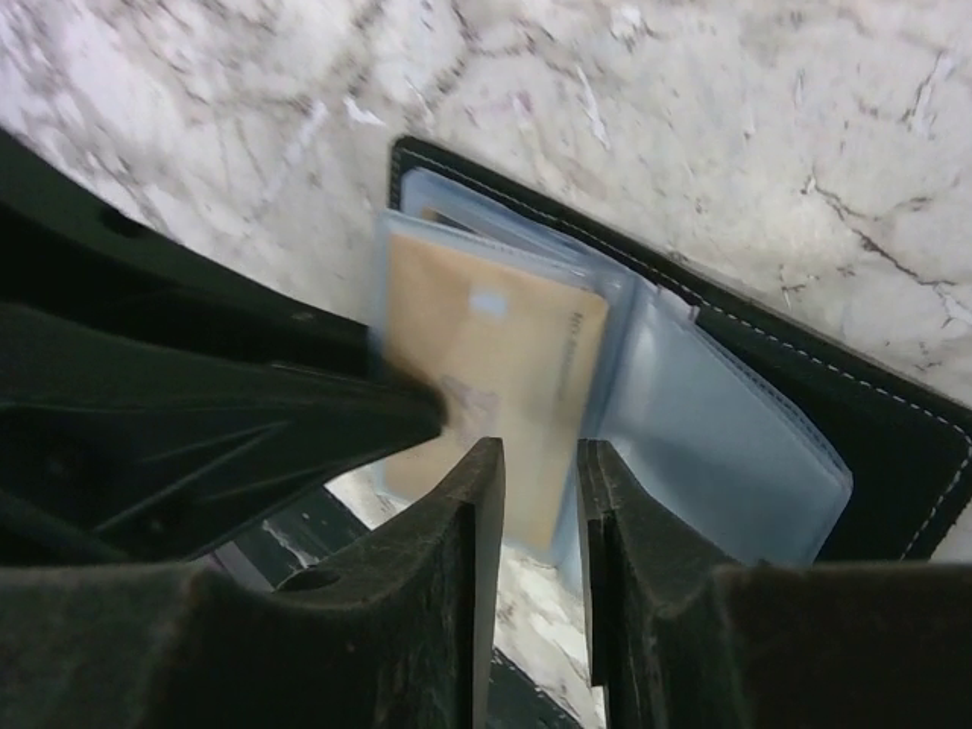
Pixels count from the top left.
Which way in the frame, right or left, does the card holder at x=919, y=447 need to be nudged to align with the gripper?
left
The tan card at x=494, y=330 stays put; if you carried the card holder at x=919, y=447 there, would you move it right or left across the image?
left
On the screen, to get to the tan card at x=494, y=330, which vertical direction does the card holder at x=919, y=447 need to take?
up
